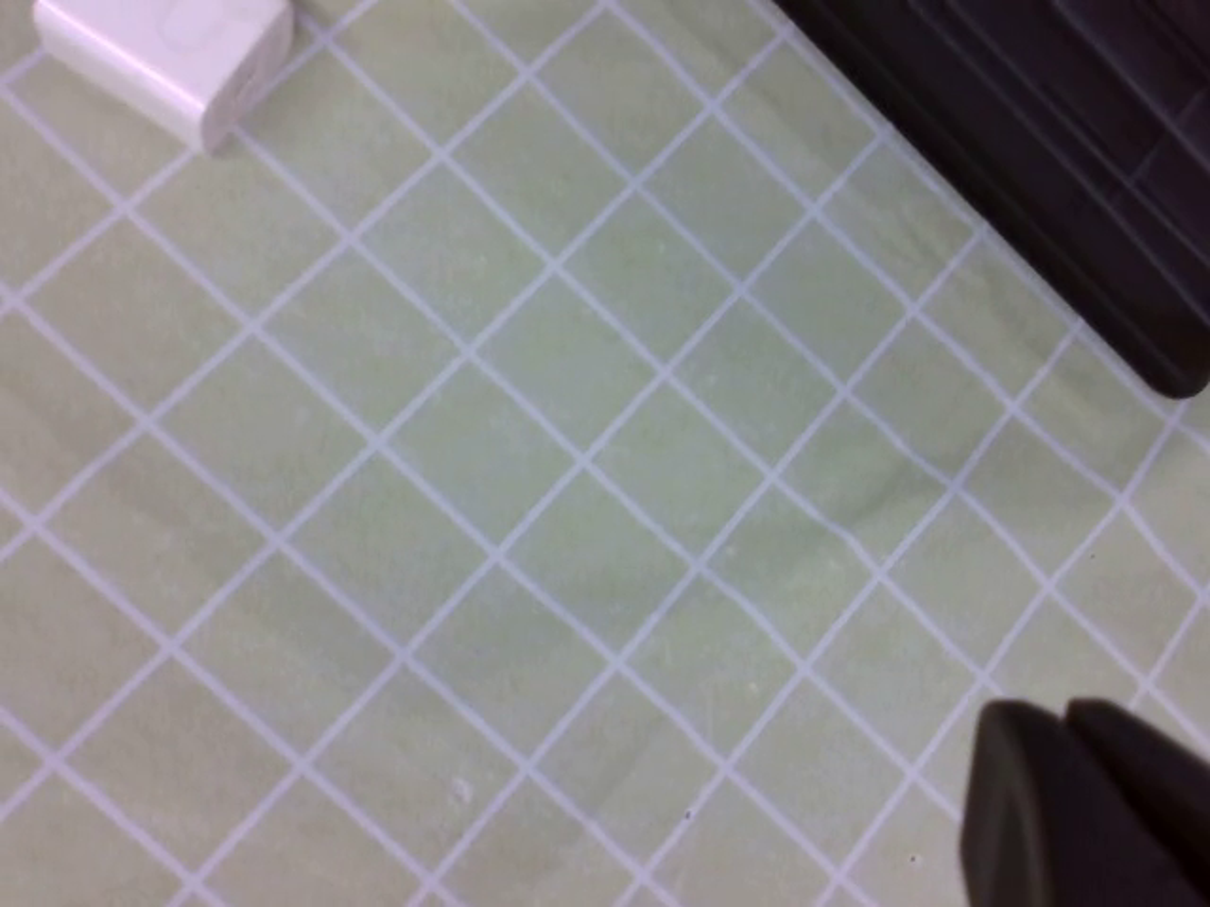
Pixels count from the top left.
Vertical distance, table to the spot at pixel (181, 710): 0.0 cm
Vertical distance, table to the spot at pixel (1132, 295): 1.7 cm
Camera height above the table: 34.1 cm
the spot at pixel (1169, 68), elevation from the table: 3.2 cm
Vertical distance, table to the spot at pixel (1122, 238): 2.5 cm
